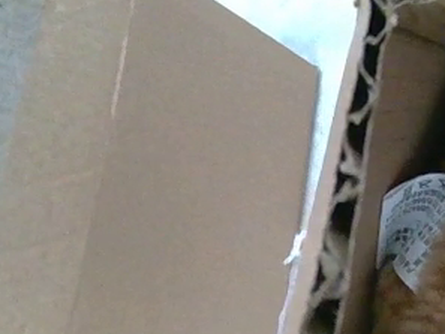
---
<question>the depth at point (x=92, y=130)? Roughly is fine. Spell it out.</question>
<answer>Twelve inches</answer>
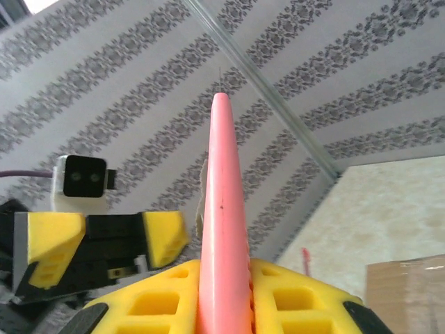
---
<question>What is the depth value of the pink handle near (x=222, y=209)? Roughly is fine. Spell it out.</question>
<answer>Three inches</answer>
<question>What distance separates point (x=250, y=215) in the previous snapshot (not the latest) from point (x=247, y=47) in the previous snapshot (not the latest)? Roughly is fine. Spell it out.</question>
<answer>Four inches</answer>
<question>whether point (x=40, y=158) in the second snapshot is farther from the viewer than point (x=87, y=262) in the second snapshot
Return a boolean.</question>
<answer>True</answer>
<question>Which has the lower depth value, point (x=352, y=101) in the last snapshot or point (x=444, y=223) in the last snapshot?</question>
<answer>Point (x=444, y=223) in the last snapshot</answer>
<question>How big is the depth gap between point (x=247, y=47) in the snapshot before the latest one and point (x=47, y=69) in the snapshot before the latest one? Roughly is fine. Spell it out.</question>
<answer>Four inches</answer>
